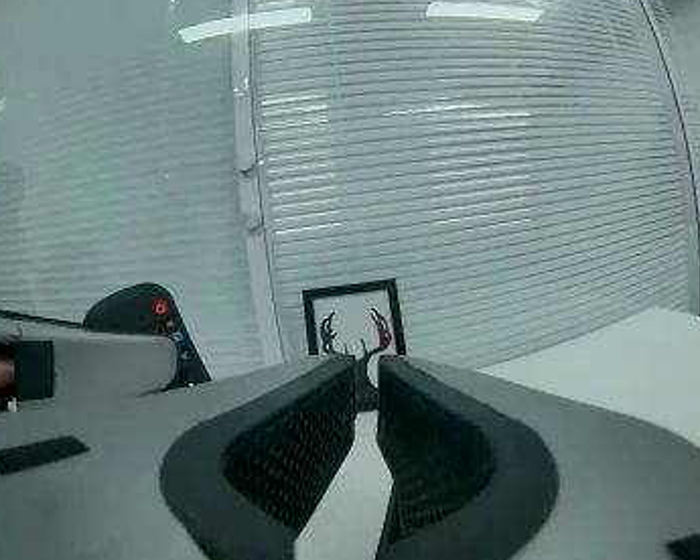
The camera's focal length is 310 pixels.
I need to know which of the spot at (581, 394) and the spot at (400, 108) is farther from the camera.
=> spot at (400, 108)
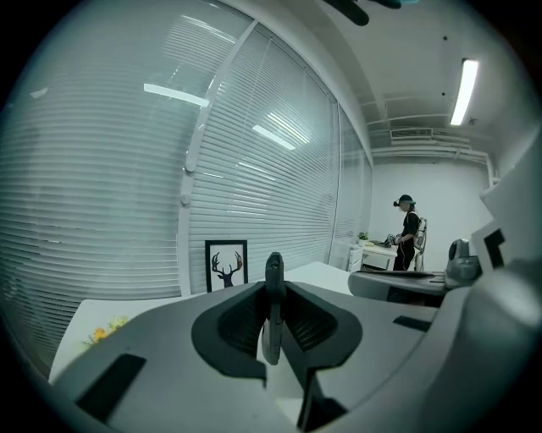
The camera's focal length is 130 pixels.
I need to know which of the spot at (323, 191) and the spot at (357, 133) is farther from the camera.
=> spot at (357, 133)
